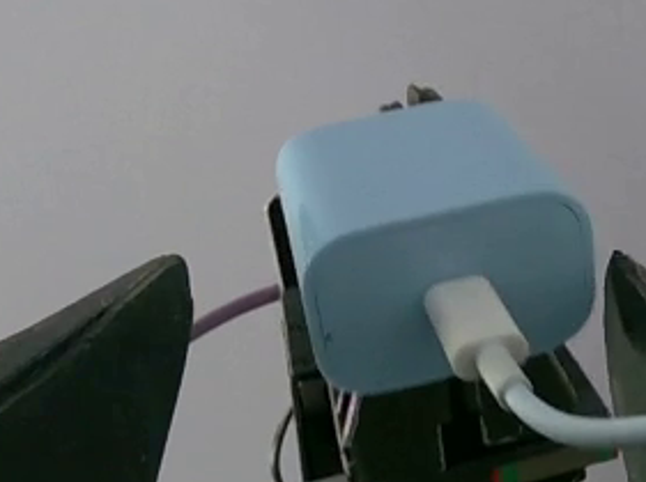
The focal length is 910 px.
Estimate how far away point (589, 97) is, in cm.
60.3
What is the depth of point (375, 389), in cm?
13.1
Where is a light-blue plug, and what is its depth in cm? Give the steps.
Position in the image: (403, 200)
Edge pixels: (298, 272), (583, 209)
Apparent size = √((583 - 298)² + (272 - 209)²) = 292 px
Physical size ≈ 4.0 cm
Depth = focal length · physical size / apparent size = 910 · 4.0 / 292 = 12.5 cm
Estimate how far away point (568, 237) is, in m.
0.128
